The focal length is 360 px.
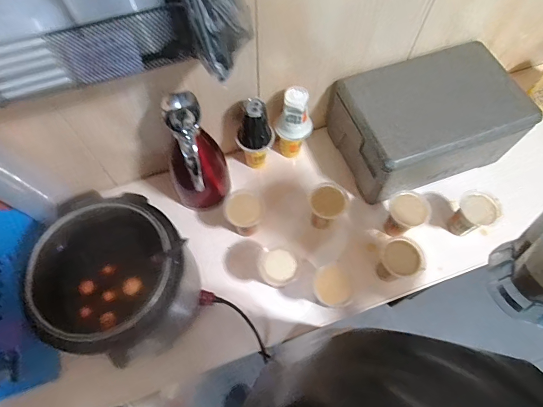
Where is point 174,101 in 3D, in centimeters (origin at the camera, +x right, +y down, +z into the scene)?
(-18.7, -19.7, 68.8)

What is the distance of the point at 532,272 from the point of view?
467 millimetres

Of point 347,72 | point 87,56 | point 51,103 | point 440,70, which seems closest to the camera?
point 87,56

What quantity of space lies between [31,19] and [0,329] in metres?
0.53

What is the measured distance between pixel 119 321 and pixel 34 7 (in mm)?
475

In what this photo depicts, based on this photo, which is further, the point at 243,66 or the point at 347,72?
the point at 347,72

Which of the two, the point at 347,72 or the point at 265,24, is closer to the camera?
the point at 265,24

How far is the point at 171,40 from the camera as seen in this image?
0.49m

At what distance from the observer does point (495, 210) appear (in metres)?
0.81

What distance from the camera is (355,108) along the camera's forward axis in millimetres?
831

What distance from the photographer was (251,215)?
2.704 feet

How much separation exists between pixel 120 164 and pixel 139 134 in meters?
0.11

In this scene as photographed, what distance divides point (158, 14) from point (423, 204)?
64.2 centimetres

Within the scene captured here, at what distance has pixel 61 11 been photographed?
1.433 feet

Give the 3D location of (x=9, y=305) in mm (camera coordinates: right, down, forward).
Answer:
(-473, 184, 642)

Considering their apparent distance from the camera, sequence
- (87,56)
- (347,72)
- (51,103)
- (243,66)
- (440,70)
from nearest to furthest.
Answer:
(87,56) < (51,103) < (243,66) < (347,72) < (440,70)

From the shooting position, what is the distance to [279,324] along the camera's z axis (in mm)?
788

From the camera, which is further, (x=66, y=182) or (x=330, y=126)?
(x=330, y=126)

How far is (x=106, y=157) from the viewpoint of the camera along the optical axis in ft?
2.72

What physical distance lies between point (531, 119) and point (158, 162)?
2.979 ft

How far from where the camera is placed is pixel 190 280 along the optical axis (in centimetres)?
77.5

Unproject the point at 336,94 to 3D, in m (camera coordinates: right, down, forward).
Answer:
(0.163, -0.273, 0.885)

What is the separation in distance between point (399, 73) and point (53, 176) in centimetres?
86.6
